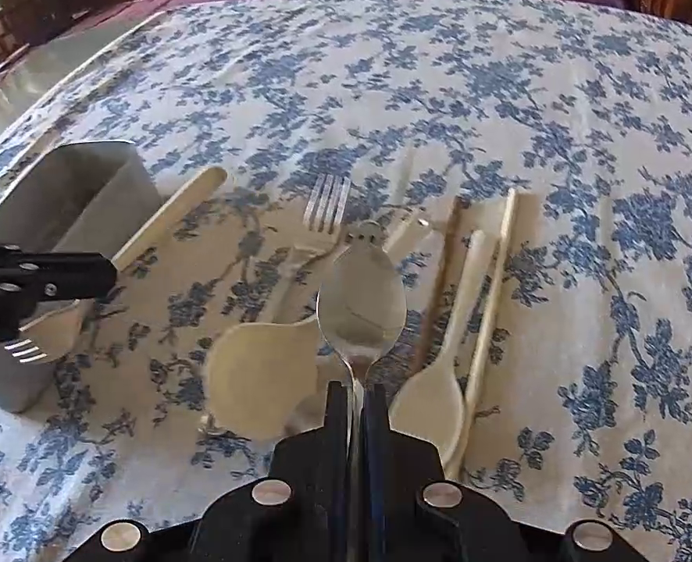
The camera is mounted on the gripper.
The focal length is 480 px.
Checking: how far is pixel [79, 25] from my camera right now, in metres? Roughly 1.443 m.
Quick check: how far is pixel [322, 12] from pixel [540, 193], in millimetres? Roughly 463 mm.
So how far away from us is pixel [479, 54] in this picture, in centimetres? Roughly 44.8 cm.
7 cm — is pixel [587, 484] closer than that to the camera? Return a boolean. False
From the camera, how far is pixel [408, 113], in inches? Roughly 15.1 in.
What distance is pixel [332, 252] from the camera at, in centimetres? Roughly 29.5 cm.
